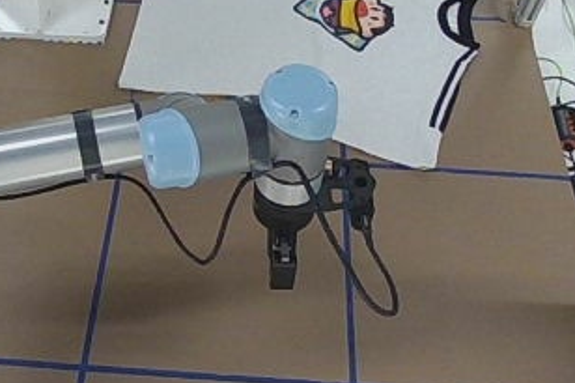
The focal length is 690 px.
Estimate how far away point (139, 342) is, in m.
1.046
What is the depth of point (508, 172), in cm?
122.8
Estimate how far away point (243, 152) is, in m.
0.655
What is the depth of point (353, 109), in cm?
130.4
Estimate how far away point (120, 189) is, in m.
1.204
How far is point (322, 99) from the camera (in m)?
0.643
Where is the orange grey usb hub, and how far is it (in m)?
(572, 124), 1.381 m
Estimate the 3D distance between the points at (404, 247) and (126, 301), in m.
0.464
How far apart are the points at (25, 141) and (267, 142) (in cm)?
27.2
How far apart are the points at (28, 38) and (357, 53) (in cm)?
66.9
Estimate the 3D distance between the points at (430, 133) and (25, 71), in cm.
78.7
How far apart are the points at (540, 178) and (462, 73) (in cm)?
26.5
